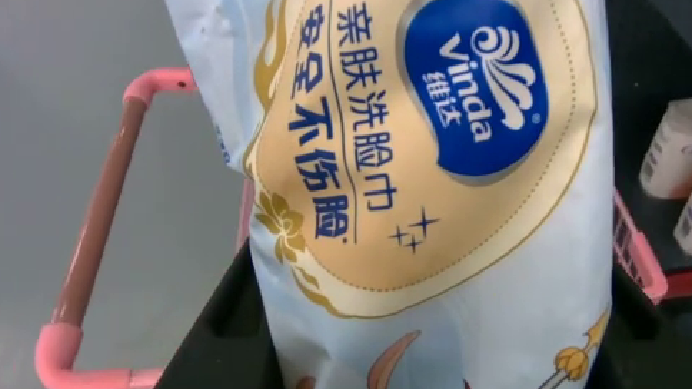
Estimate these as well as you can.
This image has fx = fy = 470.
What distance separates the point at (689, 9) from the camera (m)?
Approx. 0.403 meters
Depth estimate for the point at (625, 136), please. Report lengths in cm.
Approx. 80.3 centimeters
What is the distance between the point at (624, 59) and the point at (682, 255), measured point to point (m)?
Approx. 0.306 meters
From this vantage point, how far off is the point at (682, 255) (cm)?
Approx. 66.3 centimeters
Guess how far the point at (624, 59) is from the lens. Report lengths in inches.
Approx. 27.8 inches
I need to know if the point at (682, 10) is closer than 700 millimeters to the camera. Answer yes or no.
Yes
